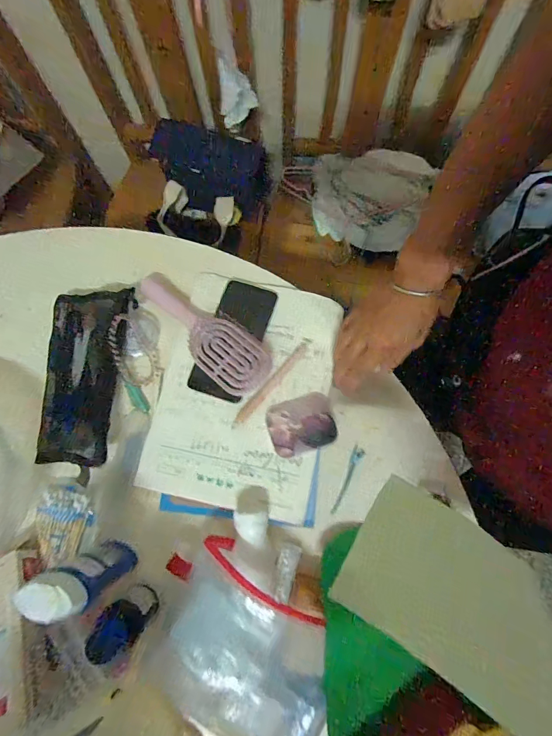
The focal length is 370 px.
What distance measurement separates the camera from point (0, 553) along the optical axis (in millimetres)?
405

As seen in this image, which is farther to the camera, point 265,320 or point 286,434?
point 265,320

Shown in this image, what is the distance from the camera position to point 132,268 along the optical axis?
1.729 ft

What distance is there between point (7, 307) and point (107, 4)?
0.58 meters

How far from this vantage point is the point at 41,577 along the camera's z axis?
31.5 centimetres

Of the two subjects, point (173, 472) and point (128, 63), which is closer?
point (173, 472)

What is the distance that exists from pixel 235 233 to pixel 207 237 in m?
0.07

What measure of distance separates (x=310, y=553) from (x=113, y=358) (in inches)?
13.53

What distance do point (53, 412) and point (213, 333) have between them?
21.8 centimetres

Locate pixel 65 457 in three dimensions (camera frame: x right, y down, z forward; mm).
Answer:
(-247, 105, 429)

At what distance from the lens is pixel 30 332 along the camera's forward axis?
0.51 m

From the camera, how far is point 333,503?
447 millimetres

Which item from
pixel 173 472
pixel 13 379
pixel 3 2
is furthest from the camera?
pixel 3 2

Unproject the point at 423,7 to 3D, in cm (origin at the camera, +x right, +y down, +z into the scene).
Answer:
(24.1, -58.9, 59.9)

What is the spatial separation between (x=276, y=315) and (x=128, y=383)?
21.3 centimetres

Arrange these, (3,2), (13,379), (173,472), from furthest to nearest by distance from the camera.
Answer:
(3,2) → (13,379) → (173,472)

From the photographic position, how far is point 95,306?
0.47 metres

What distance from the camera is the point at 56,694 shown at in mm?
351

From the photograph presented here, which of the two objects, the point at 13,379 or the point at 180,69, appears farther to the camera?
the point at 180,69

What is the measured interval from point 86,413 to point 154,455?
3.95 inches

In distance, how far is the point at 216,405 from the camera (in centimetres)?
46.0

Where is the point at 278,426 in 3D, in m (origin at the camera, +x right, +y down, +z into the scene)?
(0.002, 0.072, 0.447)

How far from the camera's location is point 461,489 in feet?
1.47
